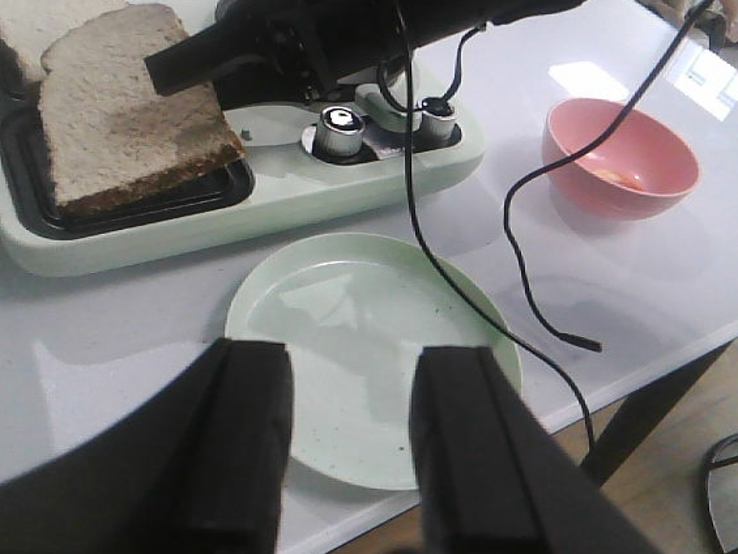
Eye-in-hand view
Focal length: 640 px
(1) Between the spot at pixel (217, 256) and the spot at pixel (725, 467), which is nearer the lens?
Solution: The spot at pixel (217, 256) is closer to the camera.
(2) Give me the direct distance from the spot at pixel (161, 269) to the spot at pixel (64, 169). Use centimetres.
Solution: Roughly 9.9 cm in a straight line.
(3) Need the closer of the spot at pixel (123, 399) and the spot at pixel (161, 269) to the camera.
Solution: The spot at pixel (123, 399) is closer to the camera.
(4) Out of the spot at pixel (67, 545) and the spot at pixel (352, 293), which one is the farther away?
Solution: The spot at pixel (352, 293) is the farther one.
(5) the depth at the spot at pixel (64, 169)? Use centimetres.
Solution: The camera is 34.9 cm from the spot at pixel (64, 169).
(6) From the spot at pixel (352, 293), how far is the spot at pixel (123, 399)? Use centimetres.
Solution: Roughly 16.0 cm in a straight line.
